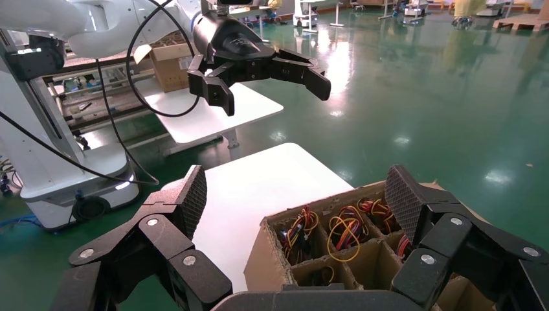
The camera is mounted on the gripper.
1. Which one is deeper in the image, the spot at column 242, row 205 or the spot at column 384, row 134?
The spot at column 384, row 134.
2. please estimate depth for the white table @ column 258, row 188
Approx. 94 centimetres.
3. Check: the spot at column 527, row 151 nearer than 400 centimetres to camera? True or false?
True.
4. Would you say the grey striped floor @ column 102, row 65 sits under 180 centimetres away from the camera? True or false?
There isn't a grey striped floor in this view.
